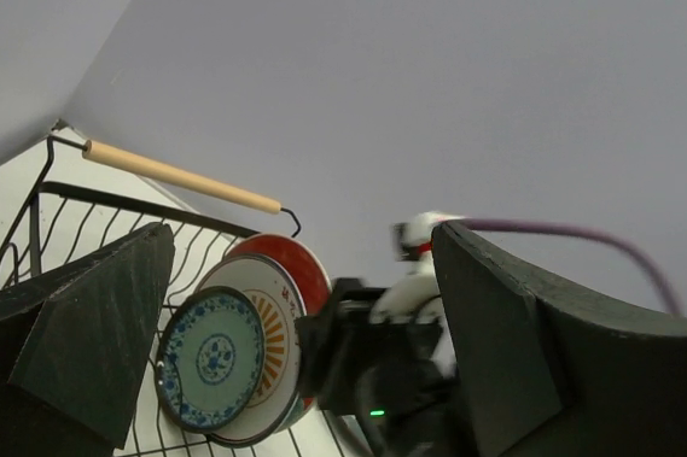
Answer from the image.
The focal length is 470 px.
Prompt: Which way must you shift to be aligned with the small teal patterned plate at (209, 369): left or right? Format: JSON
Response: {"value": "left"}

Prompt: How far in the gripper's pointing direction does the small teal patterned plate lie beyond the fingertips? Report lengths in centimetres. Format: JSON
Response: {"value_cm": 7.7}

